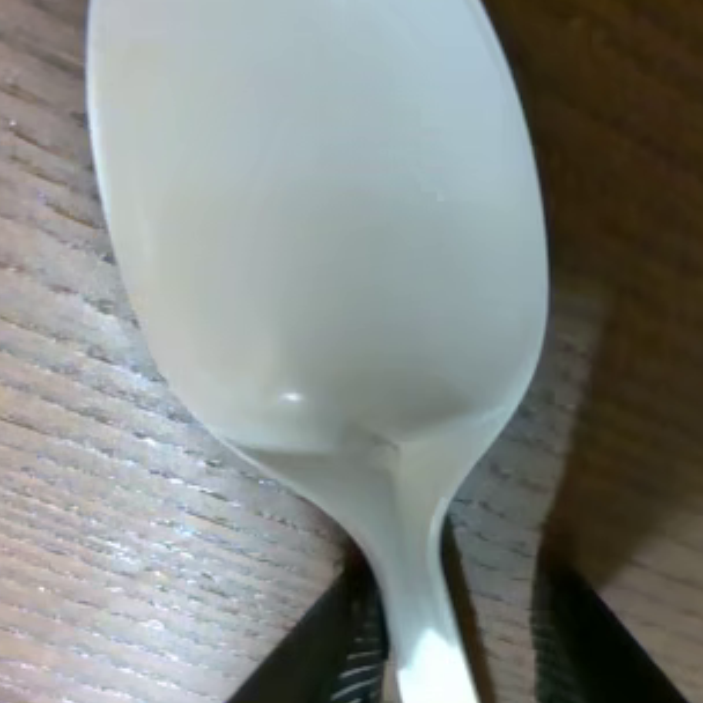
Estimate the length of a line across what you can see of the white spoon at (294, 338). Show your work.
Actual size: about 3.8 cm
Edge pixels: (155, 356), (543, 308)
Size in pixels = sqrt((543 - 155)^2 + (356 - 308)^2) = 391 px
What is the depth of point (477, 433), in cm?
7.7
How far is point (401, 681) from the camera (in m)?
0.094
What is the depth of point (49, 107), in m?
0.065
